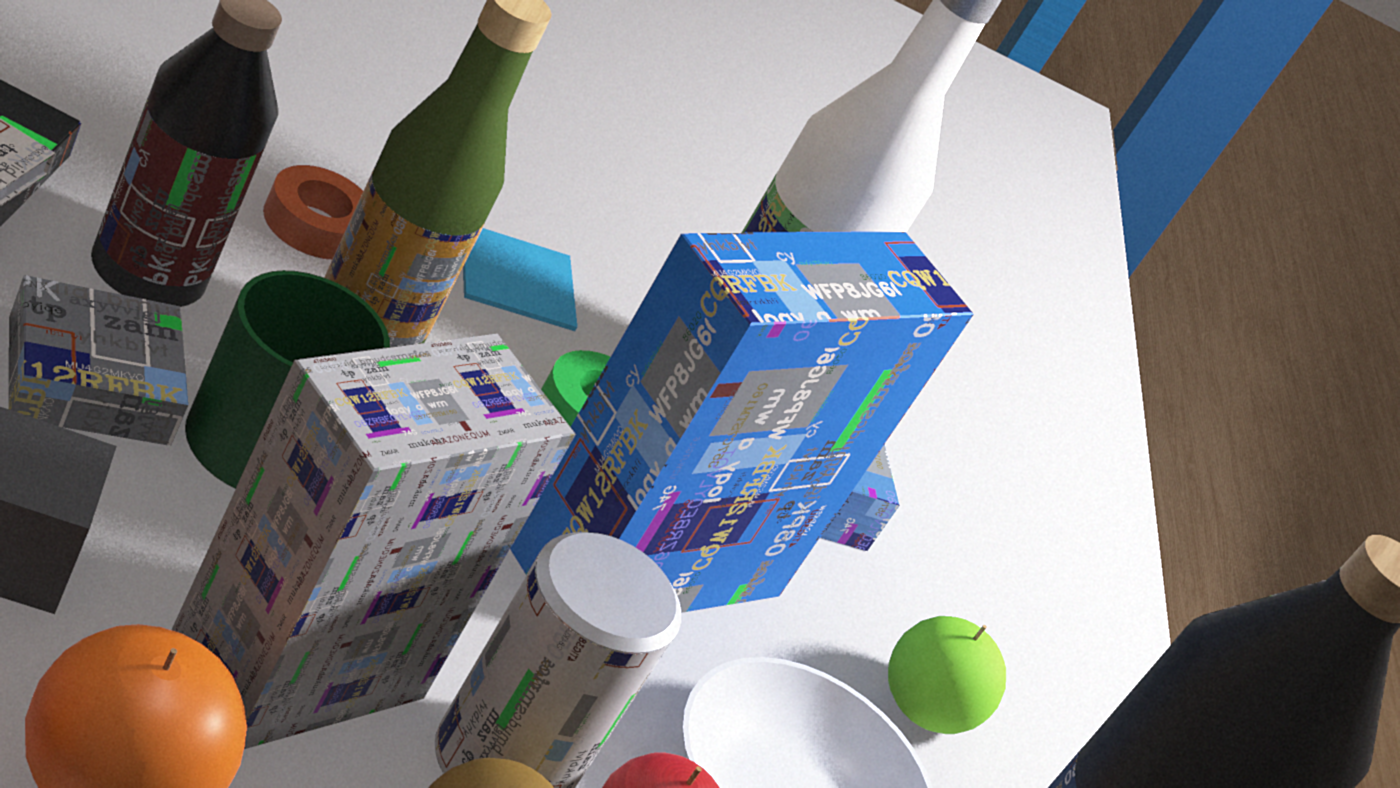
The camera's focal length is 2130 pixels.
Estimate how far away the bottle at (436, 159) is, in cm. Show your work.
True span ≈ 5.9 cm
Edges: (388, 136), (500, 190)
Apparent span = √((500 − 388)² + (190 − 136)²) = 124 px
Depth = focal length × true span / apparent span = 2130 × 5.9 / 124 = 101.3 cm
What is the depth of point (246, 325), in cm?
96.8
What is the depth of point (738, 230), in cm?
139.2
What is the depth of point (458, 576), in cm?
89.4
